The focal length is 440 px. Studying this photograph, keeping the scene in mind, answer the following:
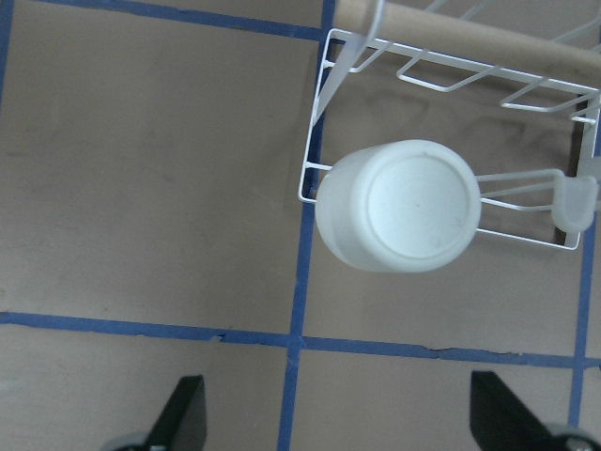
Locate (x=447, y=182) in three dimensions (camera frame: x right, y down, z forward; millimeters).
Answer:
(61, -18, 185)

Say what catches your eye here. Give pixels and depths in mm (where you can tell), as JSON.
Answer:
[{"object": "white wire rack", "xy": [525, 89]}, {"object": "white IKEA cup", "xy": [398, 218], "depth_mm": 183}]

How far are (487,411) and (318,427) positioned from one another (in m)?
0.24

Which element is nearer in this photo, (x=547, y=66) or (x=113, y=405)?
(x=547, y=66)

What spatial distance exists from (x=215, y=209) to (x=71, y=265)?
112 millimetres

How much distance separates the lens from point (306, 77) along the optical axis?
338mm

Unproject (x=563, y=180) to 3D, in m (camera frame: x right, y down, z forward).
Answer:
(0.117, -0.020, 0.195)

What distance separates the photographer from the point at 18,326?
31.8cm

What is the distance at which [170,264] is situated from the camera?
329 mm

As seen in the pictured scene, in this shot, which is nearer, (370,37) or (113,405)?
(370,37)

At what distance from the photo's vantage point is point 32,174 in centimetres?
31.9

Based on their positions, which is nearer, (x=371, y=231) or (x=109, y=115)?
(x=371, y=231)

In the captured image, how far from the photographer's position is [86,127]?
1.058ft

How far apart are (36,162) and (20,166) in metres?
0.01

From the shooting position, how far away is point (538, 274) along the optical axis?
0.36m

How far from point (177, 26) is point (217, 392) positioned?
0.28 m

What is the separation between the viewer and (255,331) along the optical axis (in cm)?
33.5

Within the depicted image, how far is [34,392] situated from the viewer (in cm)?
31.9
